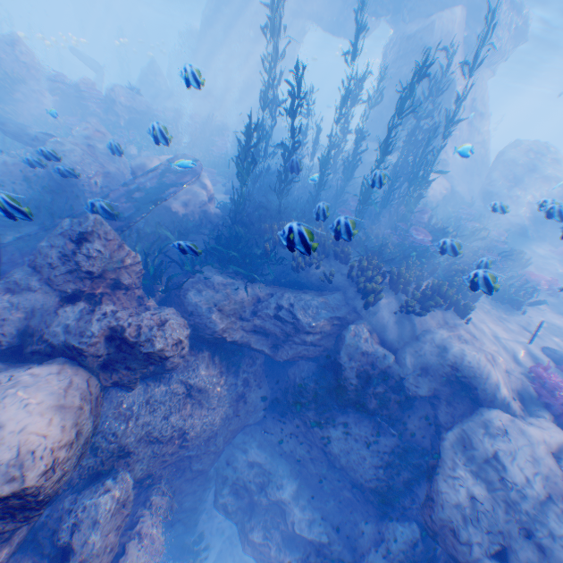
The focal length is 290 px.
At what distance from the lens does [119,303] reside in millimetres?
6405

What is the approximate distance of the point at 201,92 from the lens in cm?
2754

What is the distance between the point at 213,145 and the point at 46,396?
60.8ft

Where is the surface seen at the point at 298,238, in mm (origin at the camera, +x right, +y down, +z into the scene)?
(250, -650, 4286)

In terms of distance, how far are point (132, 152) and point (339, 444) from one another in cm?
1808

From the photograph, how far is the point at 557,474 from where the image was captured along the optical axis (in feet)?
18.6

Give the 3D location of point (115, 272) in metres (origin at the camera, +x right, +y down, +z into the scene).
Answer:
(-3.55, -0.20, 6.13)

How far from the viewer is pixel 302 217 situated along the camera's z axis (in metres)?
11.3

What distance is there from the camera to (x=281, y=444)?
10.1 meters

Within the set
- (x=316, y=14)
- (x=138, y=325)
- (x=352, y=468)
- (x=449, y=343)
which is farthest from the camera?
(x=316, y=14)

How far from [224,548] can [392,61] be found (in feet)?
93.4

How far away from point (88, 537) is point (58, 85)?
21.0 m

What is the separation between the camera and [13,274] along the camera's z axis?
5679 mm

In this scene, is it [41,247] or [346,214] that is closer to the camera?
[41,247]

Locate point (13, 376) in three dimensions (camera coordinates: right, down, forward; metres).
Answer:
(-4.22, 1.50, 4.53)

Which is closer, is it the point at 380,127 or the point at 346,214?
the point at 346,214

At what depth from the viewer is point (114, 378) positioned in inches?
213

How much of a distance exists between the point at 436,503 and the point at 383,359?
3149 millimetres

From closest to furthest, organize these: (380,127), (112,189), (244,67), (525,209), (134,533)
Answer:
(134,533) < (112,189) < (525,209) < (380,127) < (244,67)

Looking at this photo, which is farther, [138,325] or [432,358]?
[432,358]

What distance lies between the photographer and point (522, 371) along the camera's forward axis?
25.9 ft

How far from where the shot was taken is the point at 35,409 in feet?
13.0

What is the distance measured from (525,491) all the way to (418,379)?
9.28 feet
